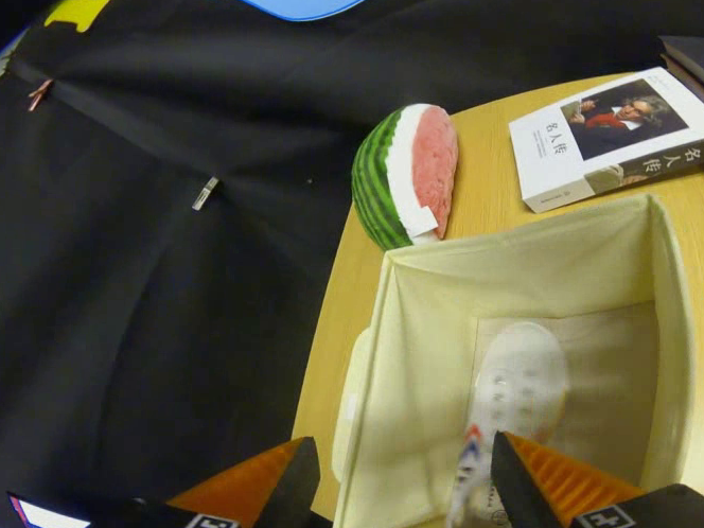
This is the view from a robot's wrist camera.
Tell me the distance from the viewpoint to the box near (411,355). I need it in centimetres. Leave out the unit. 26.5
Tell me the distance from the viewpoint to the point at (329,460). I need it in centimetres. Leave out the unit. 45.4
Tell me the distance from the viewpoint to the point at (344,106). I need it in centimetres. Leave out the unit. 72.4
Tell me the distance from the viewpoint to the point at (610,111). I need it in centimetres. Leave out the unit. 29.7
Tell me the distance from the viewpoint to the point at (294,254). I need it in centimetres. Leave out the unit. 107.3
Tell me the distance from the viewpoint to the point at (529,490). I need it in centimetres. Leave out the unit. 7.8
